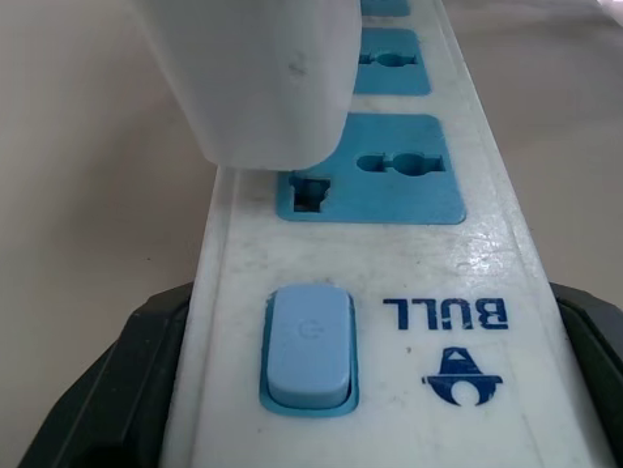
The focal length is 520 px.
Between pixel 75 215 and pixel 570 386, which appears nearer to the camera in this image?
pixel 570 386

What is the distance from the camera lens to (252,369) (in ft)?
0.223

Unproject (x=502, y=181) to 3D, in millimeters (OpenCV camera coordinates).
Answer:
(36, -10, 97)

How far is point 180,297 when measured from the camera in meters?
0.084

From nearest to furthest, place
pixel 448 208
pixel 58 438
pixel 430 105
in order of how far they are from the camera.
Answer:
pixel 58 438 < pixel 448 208 < pixel 430 105

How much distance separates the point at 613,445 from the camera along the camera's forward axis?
0.209 ft

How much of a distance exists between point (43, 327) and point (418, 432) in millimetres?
85

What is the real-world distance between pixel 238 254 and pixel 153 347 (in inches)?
0.79

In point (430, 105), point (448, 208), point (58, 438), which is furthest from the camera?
point (430, 105)

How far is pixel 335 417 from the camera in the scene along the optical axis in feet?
0.211

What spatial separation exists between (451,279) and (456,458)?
0.028m

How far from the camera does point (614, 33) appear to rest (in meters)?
0.213

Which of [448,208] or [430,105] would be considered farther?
[430,105]

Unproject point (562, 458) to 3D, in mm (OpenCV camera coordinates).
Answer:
(31, 28, 62)

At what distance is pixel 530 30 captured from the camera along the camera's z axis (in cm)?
21.2

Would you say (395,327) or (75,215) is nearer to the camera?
(395,327)

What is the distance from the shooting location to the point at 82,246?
0.125 metres

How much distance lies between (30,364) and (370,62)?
104mm

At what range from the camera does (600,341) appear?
70 mm

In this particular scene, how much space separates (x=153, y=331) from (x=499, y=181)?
67 millimetres

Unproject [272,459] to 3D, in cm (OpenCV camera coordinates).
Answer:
(-0.5, 2.7, 6.0)

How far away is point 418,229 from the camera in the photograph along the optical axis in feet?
0.285

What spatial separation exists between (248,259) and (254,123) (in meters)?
0.022
